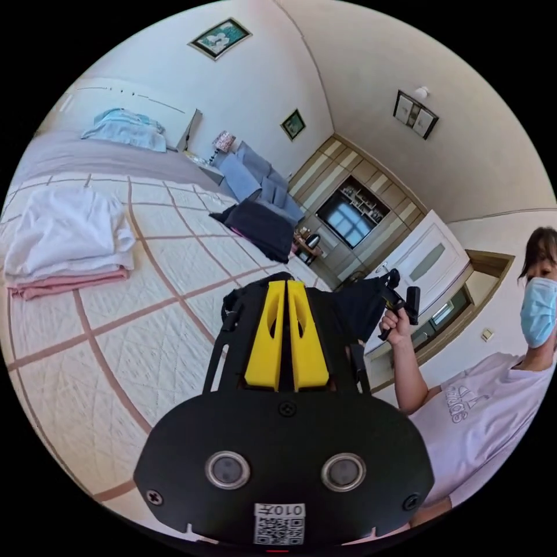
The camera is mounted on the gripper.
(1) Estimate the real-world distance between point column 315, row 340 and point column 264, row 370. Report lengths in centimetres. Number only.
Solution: 2.9
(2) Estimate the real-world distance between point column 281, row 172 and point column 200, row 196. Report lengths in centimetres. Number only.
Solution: 304.9
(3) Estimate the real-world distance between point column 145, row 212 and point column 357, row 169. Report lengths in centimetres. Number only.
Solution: 400.2
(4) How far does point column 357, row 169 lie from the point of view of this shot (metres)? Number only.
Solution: 2.838
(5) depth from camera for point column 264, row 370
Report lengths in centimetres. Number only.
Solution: 6.5
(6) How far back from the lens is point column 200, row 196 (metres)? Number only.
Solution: 0.698
